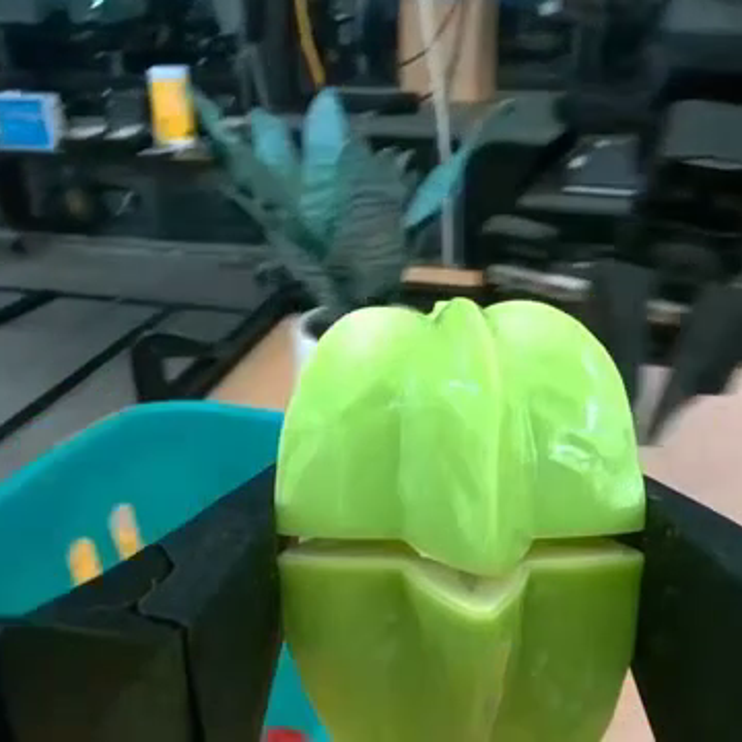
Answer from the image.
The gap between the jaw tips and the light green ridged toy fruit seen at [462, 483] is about 2.9 centimeters.
